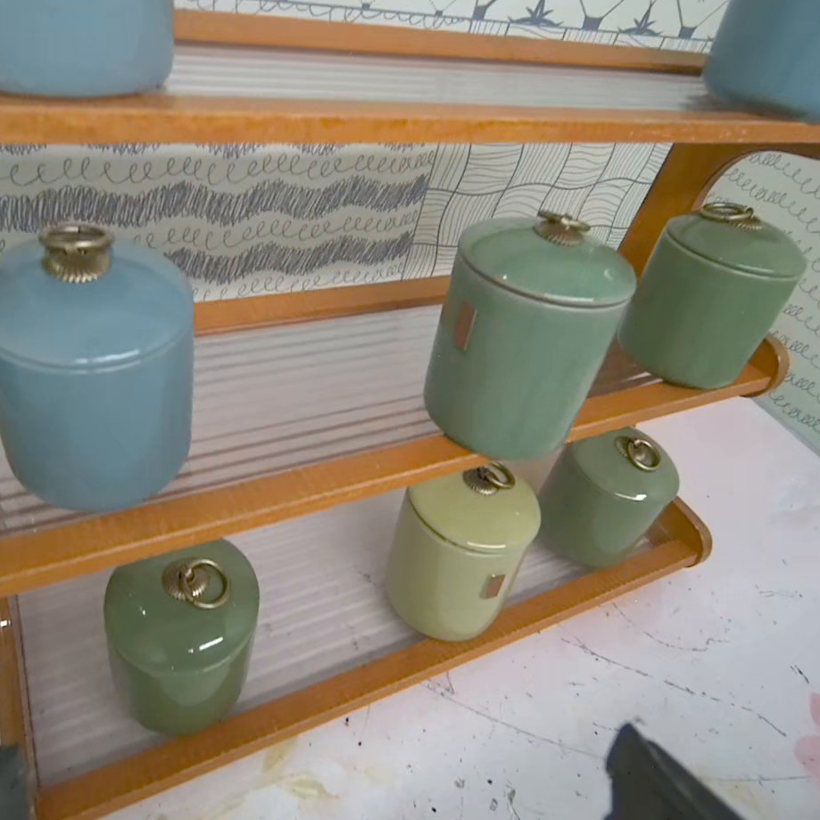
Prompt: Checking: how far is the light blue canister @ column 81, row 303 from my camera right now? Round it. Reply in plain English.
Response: The scene depth at the light blue canister @ column 81, row 303 is 20 centimetres.

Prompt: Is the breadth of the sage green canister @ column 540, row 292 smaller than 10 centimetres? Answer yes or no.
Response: Yes.

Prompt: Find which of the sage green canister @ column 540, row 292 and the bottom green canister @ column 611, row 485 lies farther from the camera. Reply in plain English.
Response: Of the sage green canister @ column 540, row 292 and the bottom green canister @ column 611, row 485, the one sitting further away is the bottom green canister.

